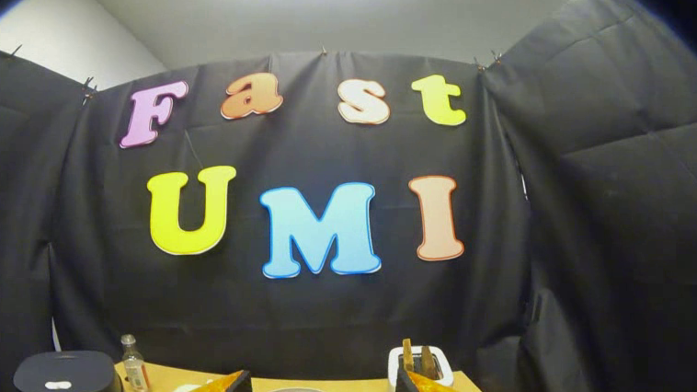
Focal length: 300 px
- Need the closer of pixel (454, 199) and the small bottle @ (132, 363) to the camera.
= small bottle @ (132, 363)
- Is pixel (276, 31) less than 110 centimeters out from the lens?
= no
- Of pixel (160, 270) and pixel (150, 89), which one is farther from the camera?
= pixel (150, 89)
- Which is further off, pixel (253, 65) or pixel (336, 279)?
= pixel (253, 65)
